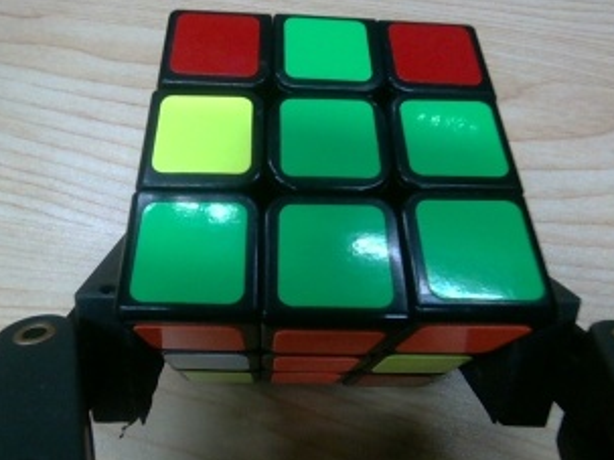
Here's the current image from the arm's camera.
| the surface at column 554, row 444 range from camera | 4.0 in |
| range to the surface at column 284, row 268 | 2.1 in |
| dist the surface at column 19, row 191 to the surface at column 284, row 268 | 4.5 in |
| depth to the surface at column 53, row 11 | 6.6 in |
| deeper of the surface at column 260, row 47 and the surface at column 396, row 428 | the surface at column 396, row 428 |
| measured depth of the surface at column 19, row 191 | 5.0 in |
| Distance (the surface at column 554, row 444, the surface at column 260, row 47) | 4.0 in |
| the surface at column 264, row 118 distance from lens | 2.5 in |
